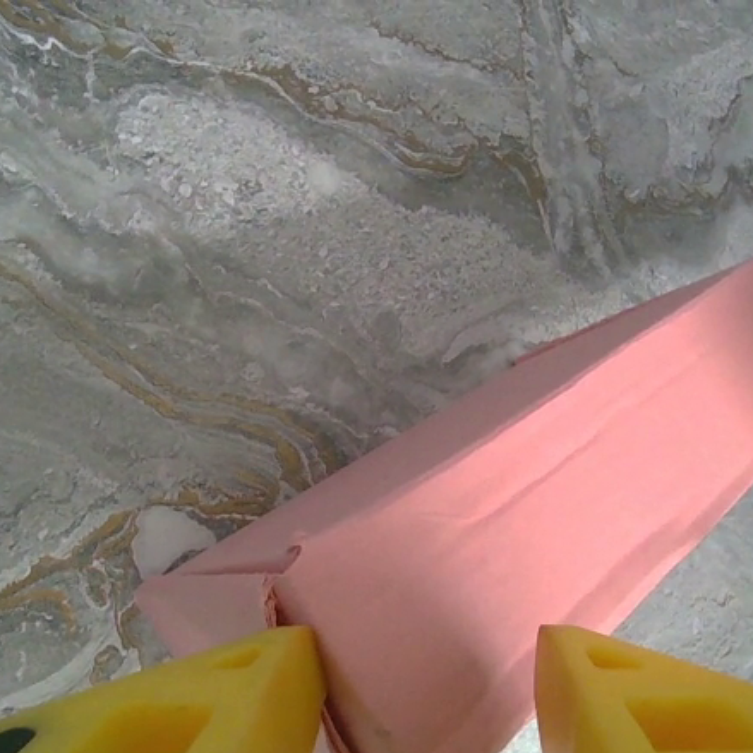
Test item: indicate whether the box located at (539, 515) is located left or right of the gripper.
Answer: right
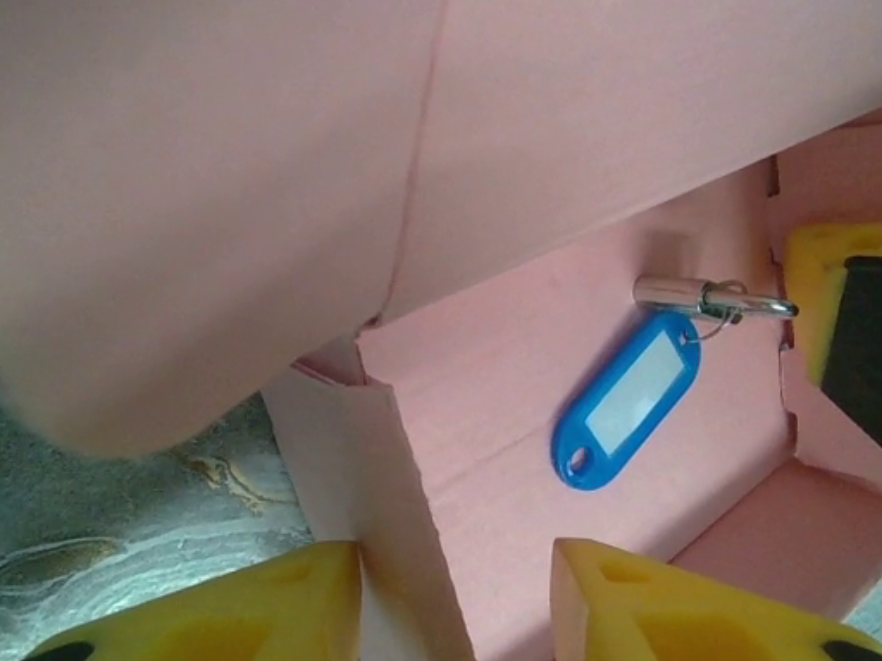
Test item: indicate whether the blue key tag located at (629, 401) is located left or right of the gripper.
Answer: right
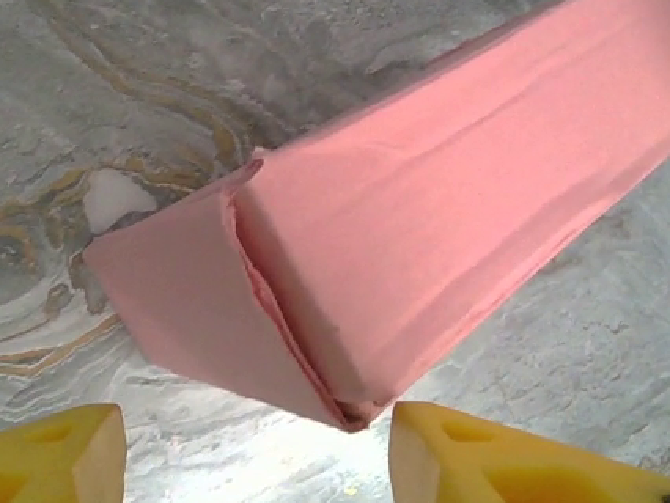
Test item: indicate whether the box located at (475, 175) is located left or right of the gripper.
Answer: right
